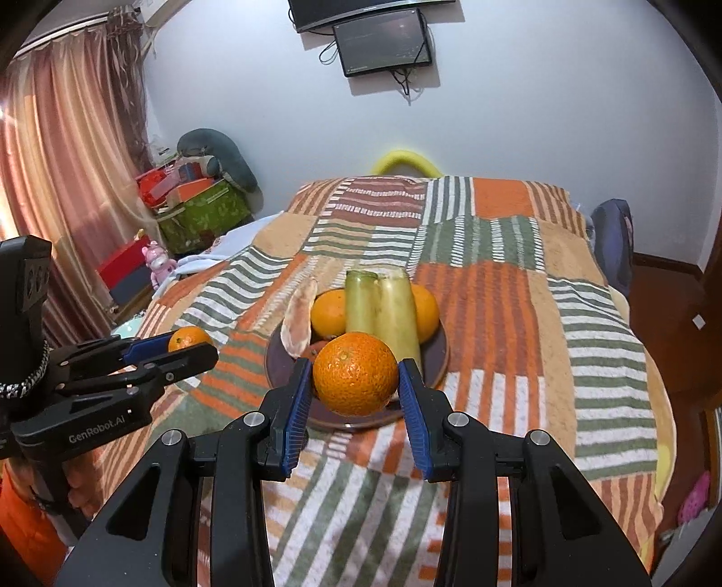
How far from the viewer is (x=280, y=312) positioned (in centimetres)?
37.2

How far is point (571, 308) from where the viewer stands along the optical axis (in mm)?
267

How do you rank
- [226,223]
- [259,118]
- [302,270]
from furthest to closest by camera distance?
[226,223], [259,118], [302,270]

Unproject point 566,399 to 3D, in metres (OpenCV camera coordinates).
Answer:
(0.200, 0.094, 0.193)

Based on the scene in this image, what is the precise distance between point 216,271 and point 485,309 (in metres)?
0.470

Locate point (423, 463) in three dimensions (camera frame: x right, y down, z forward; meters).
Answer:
(0.020, 0.047, 0.069)

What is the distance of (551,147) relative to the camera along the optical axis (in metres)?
0.879

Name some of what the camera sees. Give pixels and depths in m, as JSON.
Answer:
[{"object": "dark plate", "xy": [440, 357], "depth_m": 0.258}, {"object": "pomelo slice", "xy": [298, 316], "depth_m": 0.309}]

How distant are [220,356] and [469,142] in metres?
1.261

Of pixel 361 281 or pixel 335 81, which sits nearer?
pixel 361 281

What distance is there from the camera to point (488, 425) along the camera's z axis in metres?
0.205

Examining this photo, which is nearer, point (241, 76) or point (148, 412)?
point (148, 412)

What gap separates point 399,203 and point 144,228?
5.360ft

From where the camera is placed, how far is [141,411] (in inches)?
3.56

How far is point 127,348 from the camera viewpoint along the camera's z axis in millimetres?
148

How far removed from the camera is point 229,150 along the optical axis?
4.295 feet

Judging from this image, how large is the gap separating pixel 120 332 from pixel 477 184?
40.06 inches

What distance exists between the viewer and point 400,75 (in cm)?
91.5
